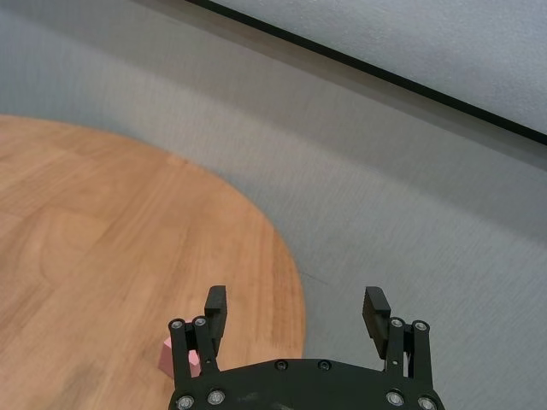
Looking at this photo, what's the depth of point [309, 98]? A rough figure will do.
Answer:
50 centimetres.
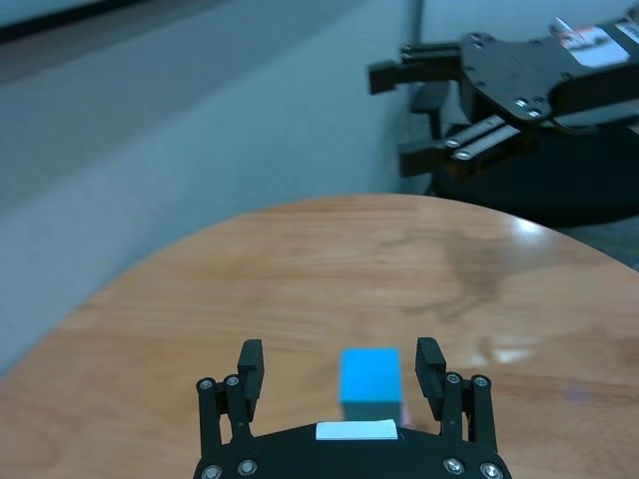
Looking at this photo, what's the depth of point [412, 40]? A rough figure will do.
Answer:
118 centimetres.
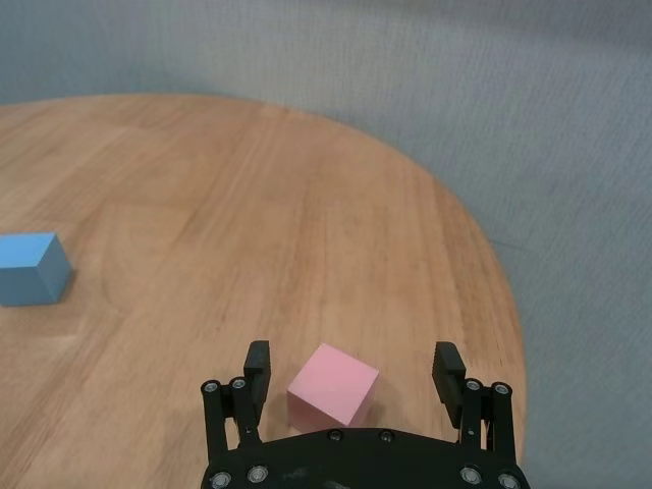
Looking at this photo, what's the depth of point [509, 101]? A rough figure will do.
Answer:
40 centimetres.
